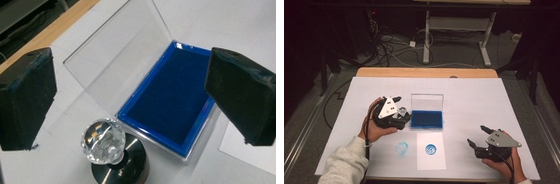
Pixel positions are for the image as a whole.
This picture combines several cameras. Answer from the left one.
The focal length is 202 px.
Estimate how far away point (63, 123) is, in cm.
25.7
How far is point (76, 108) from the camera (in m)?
0.27
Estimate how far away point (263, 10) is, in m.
0.29
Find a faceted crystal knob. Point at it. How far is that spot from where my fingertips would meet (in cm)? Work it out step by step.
Where the fingertips would meet: at (129, 63), depth ~ 10.8 cm
Faceted crystal knob: at (104, 142), depth ~ 14.6 cm
Ahead = object depth - fingertip depth = 14.6 - 10.8 = 3.8 cm
Right of the fingertips ~ -1.7 cm
Down from the fingertips ~ 5.5 cm
Straight-line distance = sqrt(ahead**2 + right**2 + down**2) = sqrt(3.8**2 + (-1.7)**2 + 5.5**2) = 6.9 cm
